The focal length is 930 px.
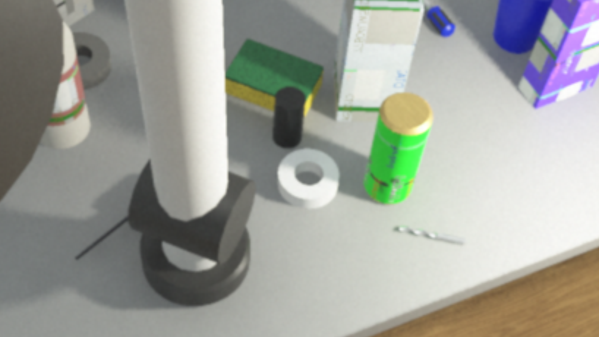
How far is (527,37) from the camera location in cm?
111.2

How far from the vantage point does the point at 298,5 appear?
1.163 m

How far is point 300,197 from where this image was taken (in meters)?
0.979

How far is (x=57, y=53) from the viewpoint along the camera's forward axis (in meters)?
0.325

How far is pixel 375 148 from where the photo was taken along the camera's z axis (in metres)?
0.943

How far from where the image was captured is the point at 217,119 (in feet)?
2.375

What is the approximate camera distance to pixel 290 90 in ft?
3.266

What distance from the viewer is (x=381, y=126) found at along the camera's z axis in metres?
0.910

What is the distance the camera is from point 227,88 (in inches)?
41.93
